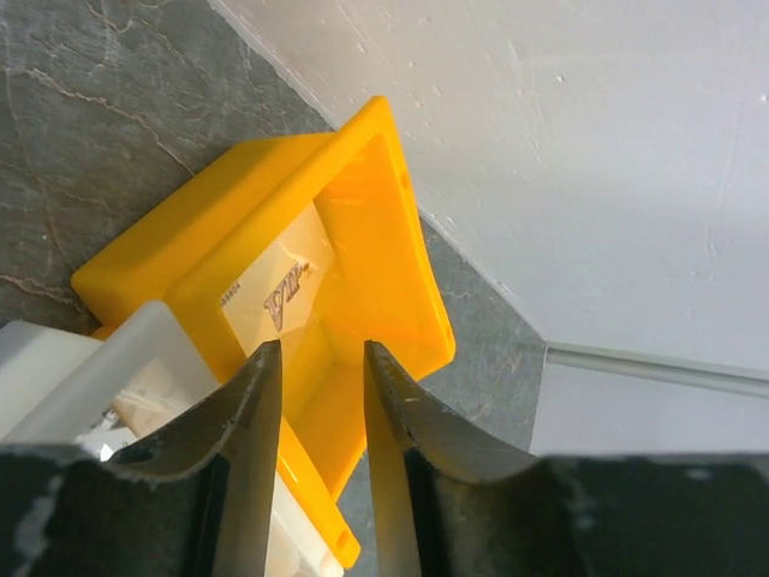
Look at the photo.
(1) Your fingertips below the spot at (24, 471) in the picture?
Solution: No.
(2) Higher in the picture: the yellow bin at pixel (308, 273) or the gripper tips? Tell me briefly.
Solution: In the picture, the yellow bin at pixel (308, 273) appears higher than the gripper tips.
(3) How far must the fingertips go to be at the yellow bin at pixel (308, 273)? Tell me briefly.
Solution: I'd put it at 84mm.
